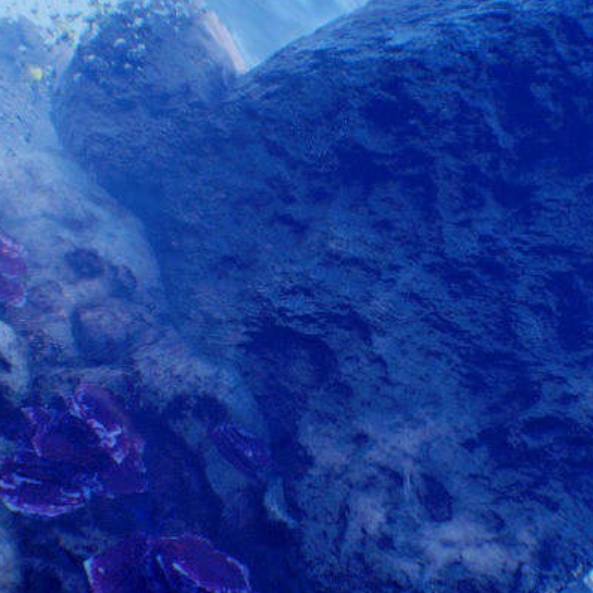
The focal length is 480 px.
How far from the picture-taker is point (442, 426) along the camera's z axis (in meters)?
6.00

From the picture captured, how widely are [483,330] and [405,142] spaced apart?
2852 mm

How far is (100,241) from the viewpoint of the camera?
7.94 m

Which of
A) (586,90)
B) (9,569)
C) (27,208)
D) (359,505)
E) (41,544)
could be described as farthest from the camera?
(27,208)

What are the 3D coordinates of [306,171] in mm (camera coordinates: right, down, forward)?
(197, -1899, 7403)

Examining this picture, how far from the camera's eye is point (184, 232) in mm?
8087

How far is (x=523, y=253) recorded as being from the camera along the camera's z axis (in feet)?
20.7

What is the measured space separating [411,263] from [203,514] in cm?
422

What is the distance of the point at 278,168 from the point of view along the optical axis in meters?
7.45

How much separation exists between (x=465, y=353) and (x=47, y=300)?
5708 millimetres

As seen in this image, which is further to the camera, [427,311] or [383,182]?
[383,182]

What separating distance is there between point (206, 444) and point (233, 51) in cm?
786

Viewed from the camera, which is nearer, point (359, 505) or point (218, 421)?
point (359, 505)

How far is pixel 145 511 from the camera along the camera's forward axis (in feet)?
19.1

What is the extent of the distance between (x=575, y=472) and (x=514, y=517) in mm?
887

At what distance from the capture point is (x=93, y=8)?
39.1 ft

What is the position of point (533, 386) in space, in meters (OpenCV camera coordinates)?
(3.05, 1.15, 5.80)

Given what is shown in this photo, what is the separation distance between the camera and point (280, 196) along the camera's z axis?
7.41 meters

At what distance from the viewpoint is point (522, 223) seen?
644cm

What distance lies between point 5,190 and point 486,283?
24.0 ft

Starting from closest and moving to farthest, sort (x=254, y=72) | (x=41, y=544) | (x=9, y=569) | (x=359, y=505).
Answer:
(x=9, y=569) → (x=41, y=544) → (x=359, y=505) → (x=254, y=72)

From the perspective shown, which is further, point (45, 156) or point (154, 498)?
point (45, 156)

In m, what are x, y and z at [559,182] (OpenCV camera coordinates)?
(3.58, -1.53, 6.24)
